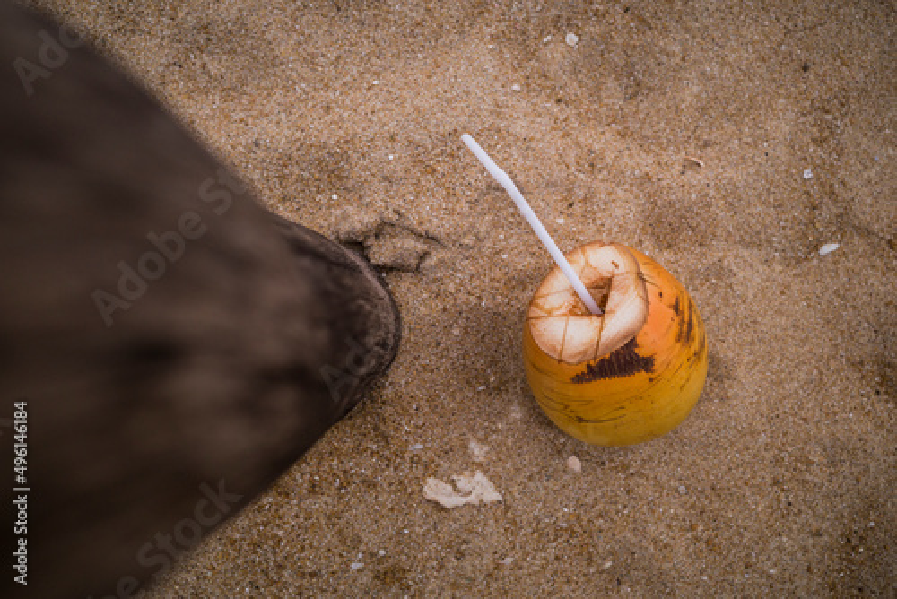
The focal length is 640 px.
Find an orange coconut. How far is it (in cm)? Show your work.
Pixel: (614, 348)
Opposite edges: (592, 243), (634, 442)
Apparent size = sqrt((634 - 592)**2 + (442 - 243)**2) = 203 px
True size ~ 18.1 cm
Distance from the camera = focal length * true size / apparent size = 640 * 18.1 / 203 = 57.1 cm
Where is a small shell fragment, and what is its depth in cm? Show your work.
Pixel: (465, 490)
Opposite edges: (424, 492), (496, 490)
Apparent size = sqrt((496 - 424)**2 + (492 - 490)**2) = 72 px
True size ~ 8.3 cm
Distance from the camera = focal length * true size / apparent size = 640 * 8.3 / 72 = 73.8 cm
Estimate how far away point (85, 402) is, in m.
0.324
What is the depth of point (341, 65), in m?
0.807
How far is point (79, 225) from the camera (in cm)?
31.6
